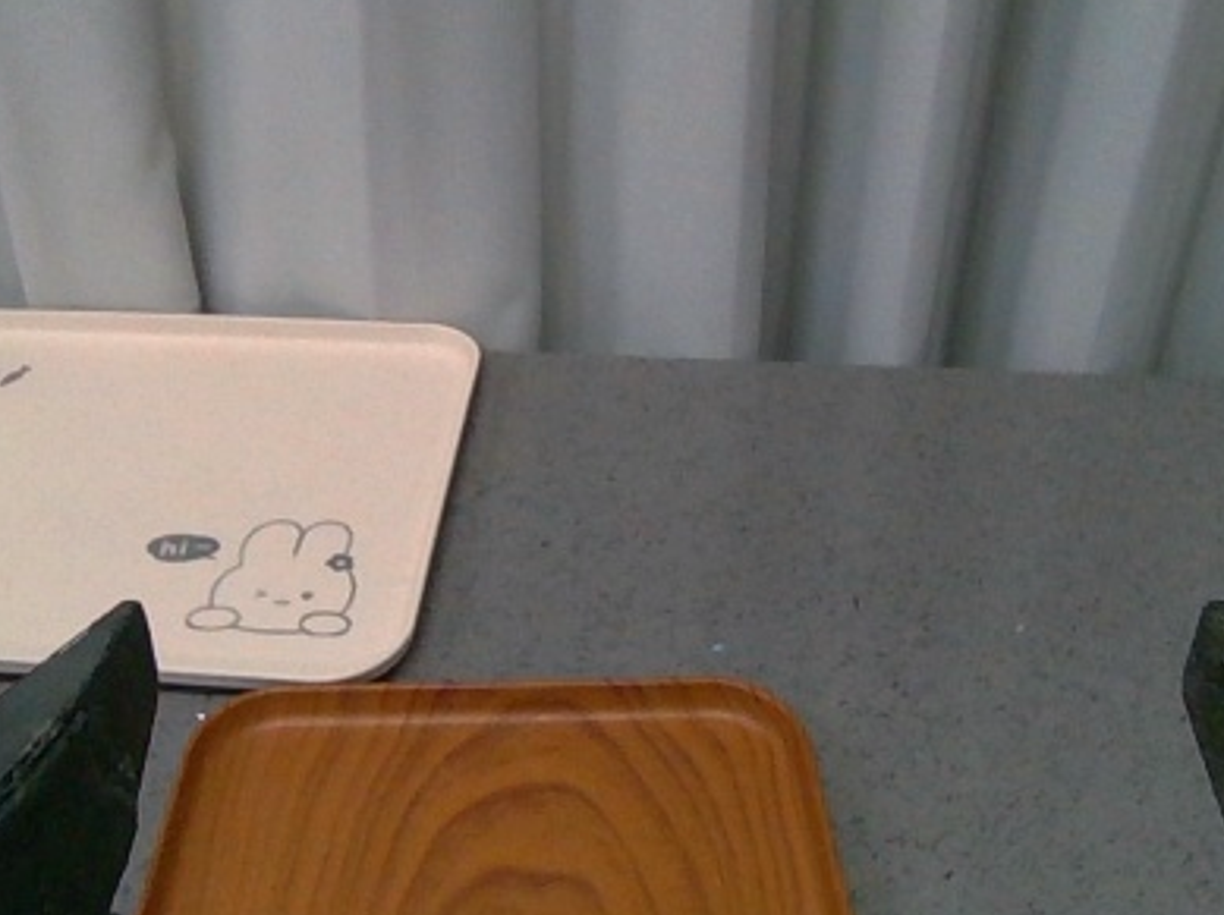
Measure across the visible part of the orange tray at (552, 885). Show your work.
Actual size ≈ 21.9 cm
Edges: (149, 885), (841, 885)
Size in pixels = 841 − 149 = 692 px
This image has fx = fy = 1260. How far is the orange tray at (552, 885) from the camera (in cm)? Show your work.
Depth = focal length × actual size ÷ size in pixels = 1260 × 21.9 ÷ 692 = 39.9 cm
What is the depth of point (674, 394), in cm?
66.2
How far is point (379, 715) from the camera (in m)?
0.461
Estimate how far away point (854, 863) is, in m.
0.408
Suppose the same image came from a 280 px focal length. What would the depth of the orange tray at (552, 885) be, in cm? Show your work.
Depth = focal length × actual size ÷ size in pixels = 280 × 21.9 ÷ 692 = 8.9 cm
